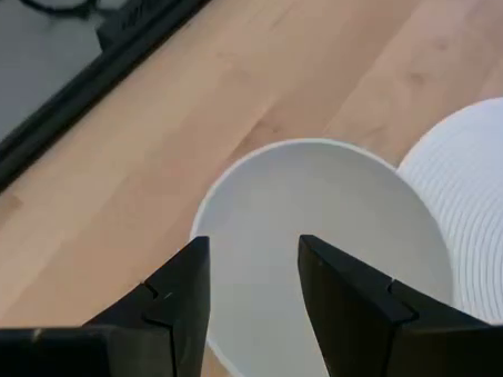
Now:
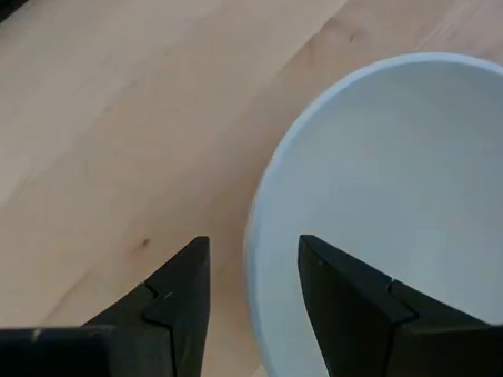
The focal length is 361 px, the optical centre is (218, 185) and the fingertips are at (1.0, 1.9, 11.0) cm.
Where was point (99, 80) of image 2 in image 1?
[109, 176]
